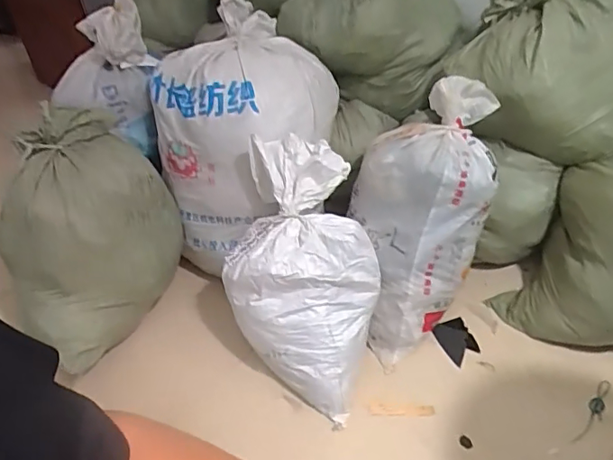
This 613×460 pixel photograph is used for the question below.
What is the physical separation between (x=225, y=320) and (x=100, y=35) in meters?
0.903

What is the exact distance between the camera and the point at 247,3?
4.762 ft

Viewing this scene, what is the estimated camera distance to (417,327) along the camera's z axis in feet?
4.264

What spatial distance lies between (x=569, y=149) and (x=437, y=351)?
60.0 cm

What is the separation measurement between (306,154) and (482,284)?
66.7 centimetres

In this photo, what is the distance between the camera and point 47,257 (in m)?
1.250

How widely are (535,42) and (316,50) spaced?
23.48 inches

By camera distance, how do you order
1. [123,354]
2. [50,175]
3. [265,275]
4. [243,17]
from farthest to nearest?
1. [123,354]
2. [243,17]
3. [50,175]
4. [265,275]

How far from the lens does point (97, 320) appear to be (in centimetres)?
134.1

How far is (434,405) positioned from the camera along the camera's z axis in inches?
48.66

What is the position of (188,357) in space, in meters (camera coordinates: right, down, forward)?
(-0.343, 0.372, 1.509)

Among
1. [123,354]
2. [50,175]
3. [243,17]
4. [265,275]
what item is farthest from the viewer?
[123,354]

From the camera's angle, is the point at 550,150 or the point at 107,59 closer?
the point at 550,150

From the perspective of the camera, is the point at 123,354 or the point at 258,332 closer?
the point at 258,332

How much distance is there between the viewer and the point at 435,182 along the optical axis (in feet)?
3.967

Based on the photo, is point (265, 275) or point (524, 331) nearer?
point (265, 275)

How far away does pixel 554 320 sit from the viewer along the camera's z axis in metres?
1.262

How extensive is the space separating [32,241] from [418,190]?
3.094 ft

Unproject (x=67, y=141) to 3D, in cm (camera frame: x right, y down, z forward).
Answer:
(-60.9, -22.6, 130.8)

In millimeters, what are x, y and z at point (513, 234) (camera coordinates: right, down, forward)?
(555, 11, 1421)

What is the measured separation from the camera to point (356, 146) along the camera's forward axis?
5.129ft

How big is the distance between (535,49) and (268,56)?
0.653m

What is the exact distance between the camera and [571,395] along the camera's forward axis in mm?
1194
